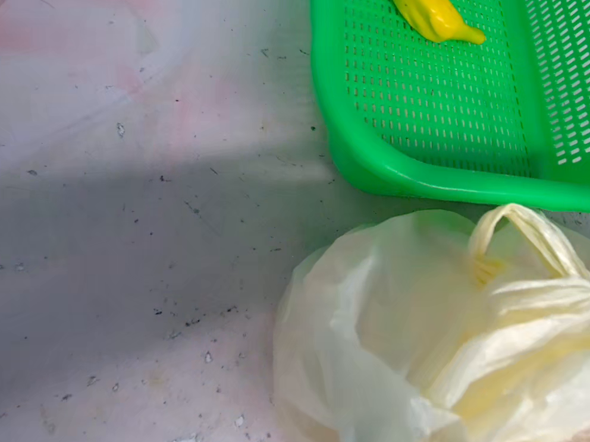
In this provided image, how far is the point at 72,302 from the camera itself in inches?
9.20

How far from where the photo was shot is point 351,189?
0.280 metres

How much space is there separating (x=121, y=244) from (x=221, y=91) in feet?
0.359

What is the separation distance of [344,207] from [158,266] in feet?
0.383

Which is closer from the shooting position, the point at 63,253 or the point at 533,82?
the point at 63,253

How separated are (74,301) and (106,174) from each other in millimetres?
66

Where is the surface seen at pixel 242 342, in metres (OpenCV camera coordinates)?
(-0.027, 0.064, 0.241)

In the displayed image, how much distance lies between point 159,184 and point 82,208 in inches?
1.54

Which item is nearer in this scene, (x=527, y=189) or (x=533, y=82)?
(x=527, y=189)

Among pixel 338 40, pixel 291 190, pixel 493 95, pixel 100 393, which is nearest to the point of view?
pixel 338 40

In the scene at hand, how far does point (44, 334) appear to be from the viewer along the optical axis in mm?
228

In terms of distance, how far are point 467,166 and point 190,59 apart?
0.704ft

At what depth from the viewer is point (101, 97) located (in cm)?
26.6

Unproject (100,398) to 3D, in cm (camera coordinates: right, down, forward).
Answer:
(-9.2, 8.1, 22.4)

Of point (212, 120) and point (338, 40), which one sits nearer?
point (338, 40)

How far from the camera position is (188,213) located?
0.838 feet

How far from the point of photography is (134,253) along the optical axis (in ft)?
0.803

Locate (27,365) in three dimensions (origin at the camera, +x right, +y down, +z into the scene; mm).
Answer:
(-123, 63, 223)

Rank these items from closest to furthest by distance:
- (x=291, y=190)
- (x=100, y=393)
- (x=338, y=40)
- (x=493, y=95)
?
(x=338, y=40) → (x=100, y=393) → (x=291, y=190) → (x=493, y=95)

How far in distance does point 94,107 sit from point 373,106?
0.180 m

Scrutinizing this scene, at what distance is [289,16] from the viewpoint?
1.017 feet

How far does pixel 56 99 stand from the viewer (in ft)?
0.857

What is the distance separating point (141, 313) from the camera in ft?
0.778
